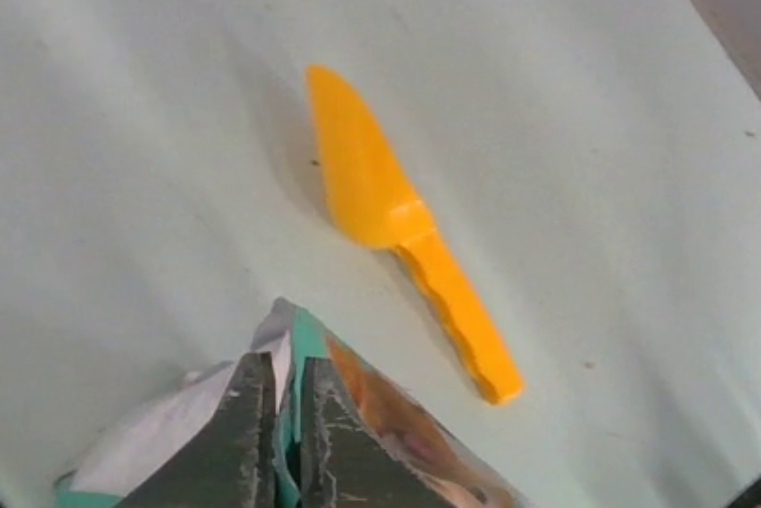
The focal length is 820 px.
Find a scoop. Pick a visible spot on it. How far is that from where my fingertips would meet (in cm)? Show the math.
Where the fingertips would meet: at (295, 379), depth ≈ 14.9 cm
Scoop: at (372, 199), depth ≈ 46.4 cm
Forward = object depth − fingertip depth = 46.4 − 14.9 = 31.5 cm
Right of the fingertips ≈ 4.1 cm
Down from the fingertips ≈ -6.2 cm
Total distance = √(forward² + right² + down²) = √(31.5² + 4.1² + (-6.2)²) = 32.4 cm
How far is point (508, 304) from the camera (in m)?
0.52
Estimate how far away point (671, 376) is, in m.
0.54
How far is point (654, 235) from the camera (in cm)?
57.1
